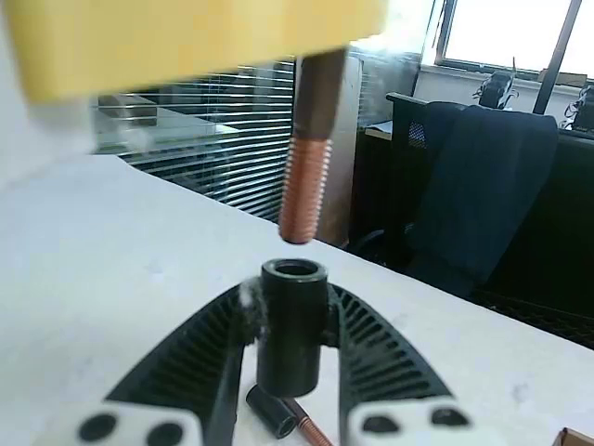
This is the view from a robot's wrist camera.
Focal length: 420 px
Now determine: pixel (525, 14) or pixel (23, 196), which is farther from the camera?
(A) pixel (23, 196) (B) pixel (525, 14)
B
Estimate how far pixel (525, 14) lies from pixel (321, 254) in the physical scene.
(A) 2054 mm (B) 3561 mm (C) 1185 mm
A
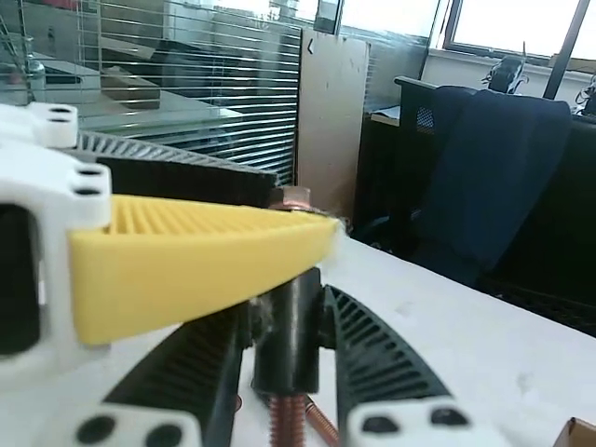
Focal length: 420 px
Now determine: pixel (106, 420) or pixel (452, 238), which is farther from the camera?
(A) pixel (452, 238) (B) pixel (106, 420)
A
Estimate how far pixel (452, 238) lies from pixel (106, 420) in the physical scene.
(A) 237 mm (B) 480 mm
B
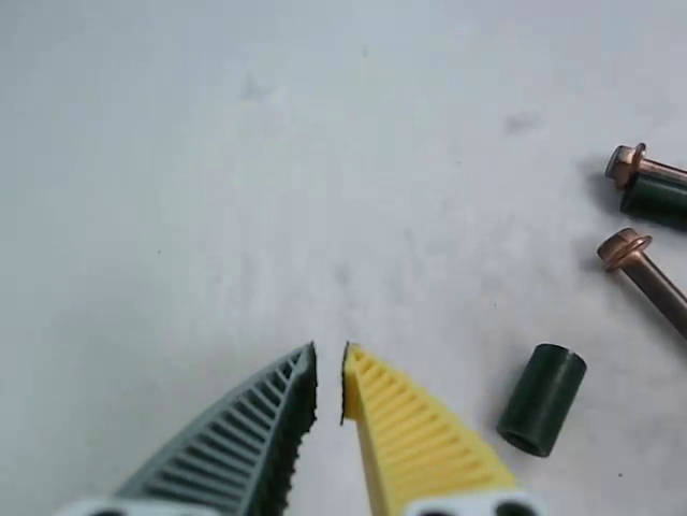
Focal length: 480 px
Now determine: pixel (15, 245) or pixel (276, 31), which is farther from the camera?
(A) pixel (15, 245) (B) pixel (276, 31)
B
Estimate how far pixel (114, 231) lies from pixel (15, 245) in the physical scene.
(A) 29 mm (B) 86 mm (C) 50 mm
C
